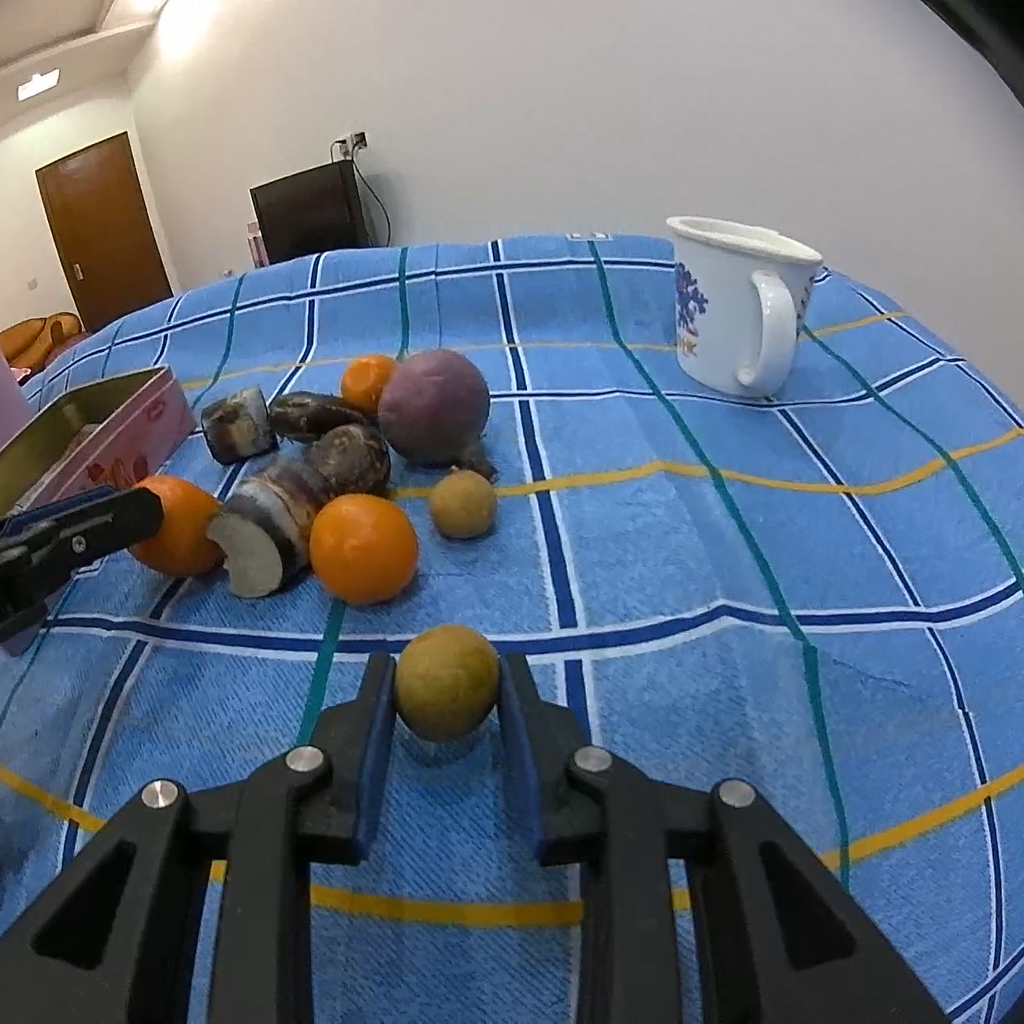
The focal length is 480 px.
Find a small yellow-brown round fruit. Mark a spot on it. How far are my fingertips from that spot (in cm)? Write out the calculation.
Where the fingertips would meet: at (447, 676), depth ≈ 12.9 cm
Small yellow-brown round fruit: at (447, 669), depth ≈ 10.6 cm
Ahead = object depth - fingertip depth = 10.6 - 12.9 = -2.3 cm
Right of the fingertips ≈ 0.0 cm
Down from the fingertips ≈ -0.8 cm
Straight-line distance = √(ahead² + right² + down²) = √((-2.3)² + 0.0² + (-0.8)²) = 2.4 cm
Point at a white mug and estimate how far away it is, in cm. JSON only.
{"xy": [741, 279], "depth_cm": 18.9}
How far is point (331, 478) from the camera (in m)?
0.187
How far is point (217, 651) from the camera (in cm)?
15.6
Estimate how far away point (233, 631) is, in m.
0.162
